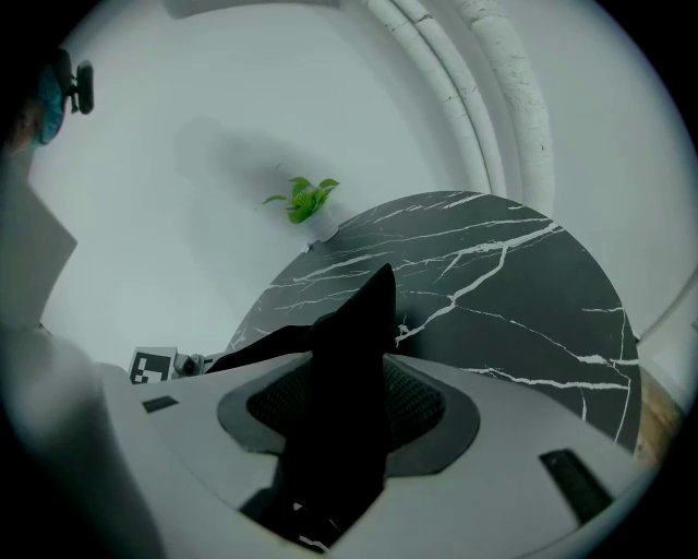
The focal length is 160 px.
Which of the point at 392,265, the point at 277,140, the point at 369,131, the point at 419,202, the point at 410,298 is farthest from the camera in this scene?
the point at 369,131

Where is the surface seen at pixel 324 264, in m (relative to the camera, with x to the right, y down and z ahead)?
(-0.060, -0.033, 0.407)

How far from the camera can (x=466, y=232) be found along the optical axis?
7.85 inches

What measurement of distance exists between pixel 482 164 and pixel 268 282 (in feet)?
2.707

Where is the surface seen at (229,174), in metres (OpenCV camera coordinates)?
(-0.402, -0.351, 0.429)

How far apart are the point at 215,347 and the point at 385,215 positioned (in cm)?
97.7

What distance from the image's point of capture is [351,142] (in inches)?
19.48

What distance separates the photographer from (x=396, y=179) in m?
0.597

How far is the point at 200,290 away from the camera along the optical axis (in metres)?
0.548

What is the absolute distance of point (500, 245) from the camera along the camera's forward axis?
0.152 metres

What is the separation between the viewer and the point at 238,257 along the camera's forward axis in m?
0.554

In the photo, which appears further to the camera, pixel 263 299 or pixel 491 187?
pixel 263 299

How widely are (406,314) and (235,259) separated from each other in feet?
2.078

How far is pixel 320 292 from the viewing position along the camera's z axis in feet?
1.082

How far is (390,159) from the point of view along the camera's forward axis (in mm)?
556

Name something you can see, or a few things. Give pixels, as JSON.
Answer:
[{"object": "bag", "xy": [356, 349]}]

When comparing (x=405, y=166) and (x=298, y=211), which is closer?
(x=298, y=211)

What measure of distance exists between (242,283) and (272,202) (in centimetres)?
33.7
